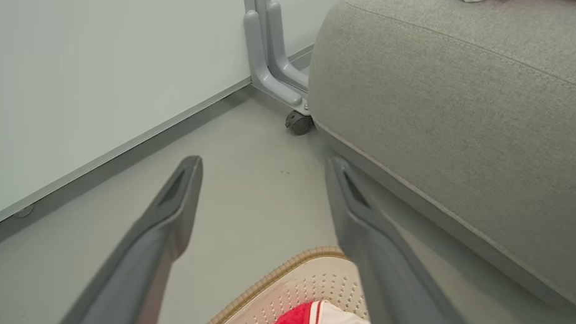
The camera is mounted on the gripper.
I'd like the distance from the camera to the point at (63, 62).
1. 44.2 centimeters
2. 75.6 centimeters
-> 1. 44.2 centimeters
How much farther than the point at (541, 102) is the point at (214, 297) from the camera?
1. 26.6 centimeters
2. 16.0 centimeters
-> 2. 16.0 centimeters
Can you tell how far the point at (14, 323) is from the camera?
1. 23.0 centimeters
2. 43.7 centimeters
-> 2. 43.7 centimeters
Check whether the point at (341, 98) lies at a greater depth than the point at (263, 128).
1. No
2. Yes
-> 1. No
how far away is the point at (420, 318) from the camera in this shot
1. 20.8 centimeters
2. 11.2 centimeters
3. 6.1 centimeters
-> 3. 6.1 centimeters
